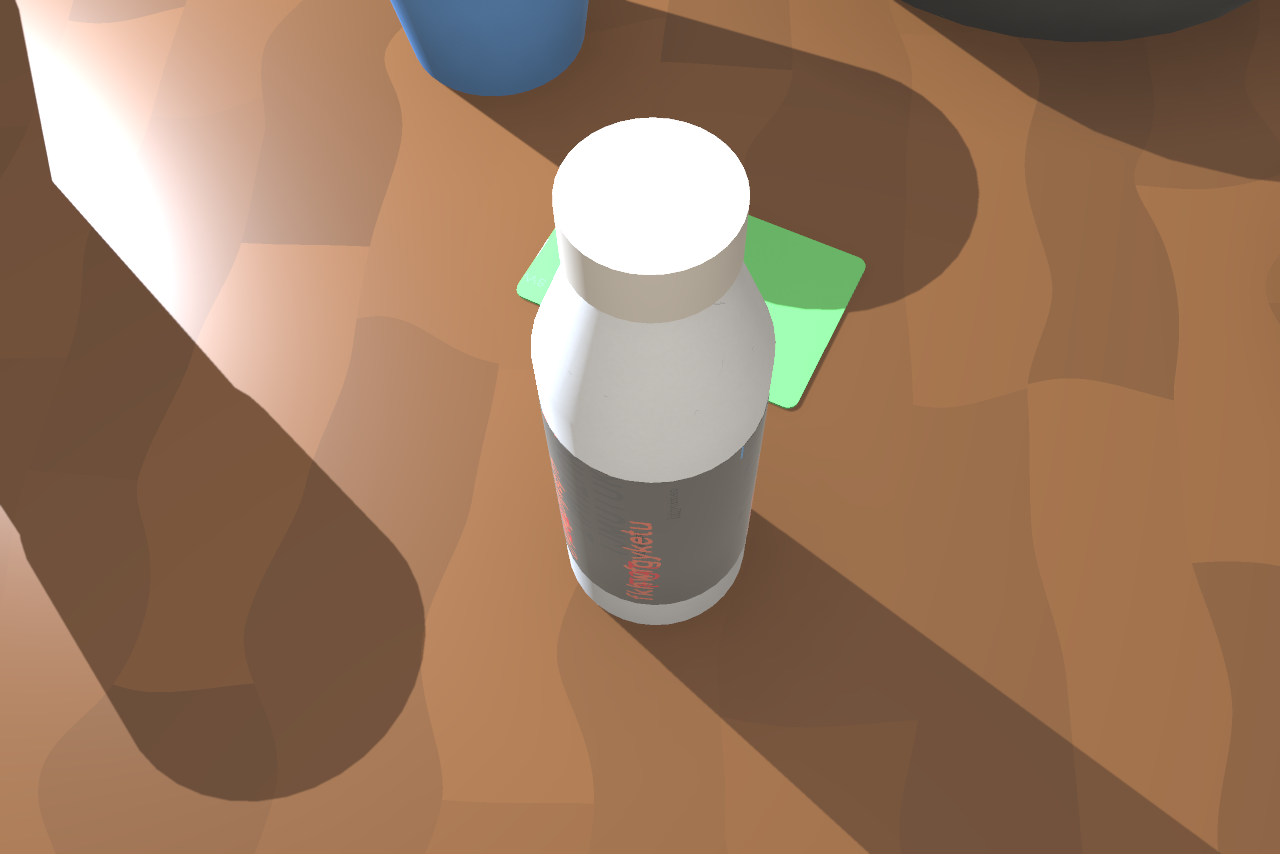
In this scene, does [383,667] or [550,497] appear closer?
[383,667]

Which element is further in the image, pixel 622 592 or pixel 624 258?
pixel 622 592

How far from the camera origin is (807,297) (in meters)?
0.336

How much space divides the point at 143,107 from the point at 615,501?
9.31 inches

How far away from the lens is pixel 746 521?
10.65 inches

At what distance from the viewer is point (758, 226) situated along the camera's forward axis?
13.69 inches

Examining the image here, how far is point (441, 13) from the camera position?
33.9cm

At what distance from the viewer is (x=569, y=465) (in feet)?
0.756

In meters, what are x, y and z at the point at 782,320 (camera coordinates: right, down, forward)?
(0.039, -0.030, 0.333)

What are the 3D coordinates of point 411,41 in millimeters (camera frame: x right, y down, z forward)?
(-70, -118, 368)

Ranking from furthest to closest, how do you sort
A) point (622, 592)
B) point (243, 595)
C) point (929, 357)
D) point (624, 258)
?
point (929, 357)
point (243, 595)
point (622, 592)
point (624, 258)

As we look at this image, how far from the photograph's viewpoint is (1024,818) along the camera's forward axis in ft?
0.888

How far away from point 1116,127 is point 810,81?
93 mm

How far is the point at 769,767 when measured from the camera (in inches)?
10.91

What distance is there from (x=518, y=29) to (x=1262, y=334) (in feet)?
0.738

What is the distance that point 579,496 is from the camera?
0.787ft

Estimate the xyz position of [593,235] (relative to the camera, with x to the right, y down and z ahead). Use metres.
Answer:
(-0.007, -0.028, 0.178)

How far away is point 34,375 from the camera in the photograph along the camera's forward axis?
33.0cm

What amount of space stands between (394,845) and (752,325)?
14.9 cm

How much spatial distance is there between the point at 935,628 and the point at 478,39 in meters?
0.208

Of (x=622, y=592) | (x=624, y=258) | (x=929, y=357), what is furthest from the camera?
(x=929, y=357)

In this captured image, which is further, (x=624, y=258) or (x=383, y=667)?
(x=383, y=667)

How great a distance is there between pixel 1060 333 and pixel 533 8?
6.83 inches
